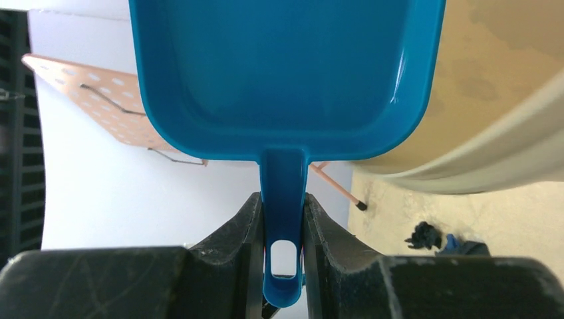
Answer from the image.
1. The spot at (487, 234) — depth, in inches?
13.8 inches
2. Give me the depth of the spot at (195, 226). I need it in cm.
87.5 centimeters
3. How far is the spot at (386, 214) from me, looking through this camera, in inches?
24.3 inches
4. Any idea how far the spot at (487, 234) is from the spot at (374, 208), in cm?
33.5 centimeters
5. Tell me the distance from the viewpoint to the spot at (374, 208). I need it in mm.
683 millimeters
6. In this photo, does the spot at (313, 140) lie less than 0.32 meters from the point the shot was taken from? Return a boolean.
true
